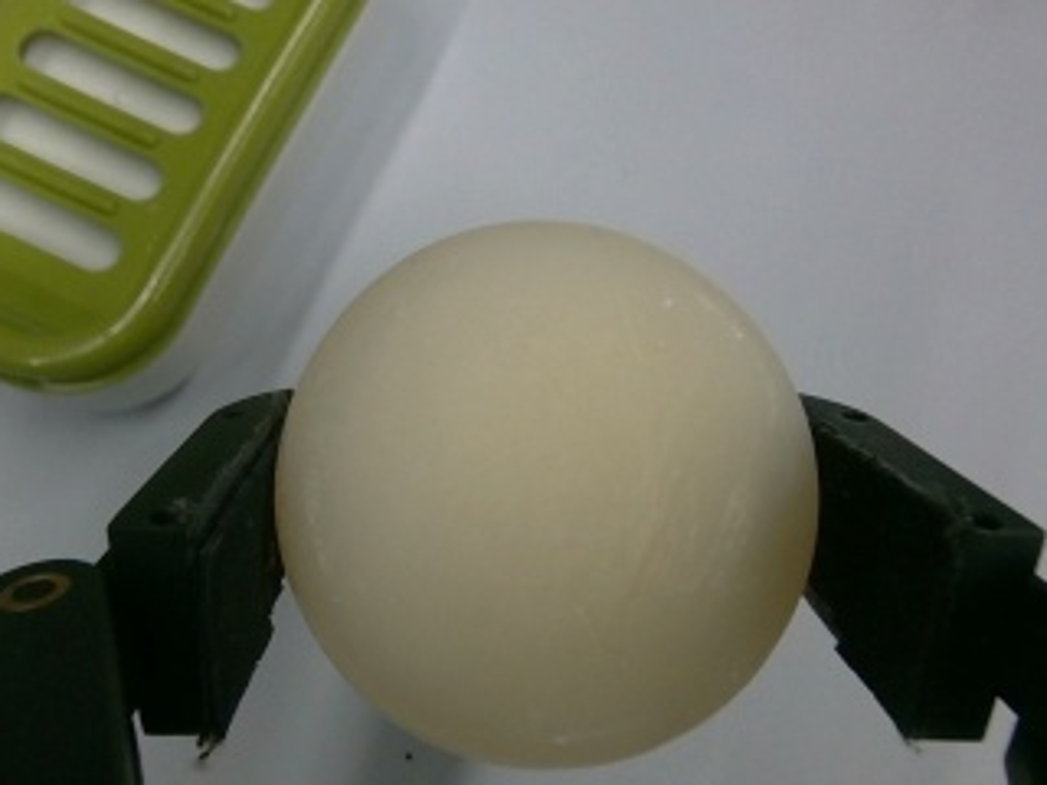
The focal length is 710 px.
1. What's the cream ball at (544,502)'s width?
It's about 61 mm across.
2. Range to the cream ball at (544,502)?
I'd say 75 mm.
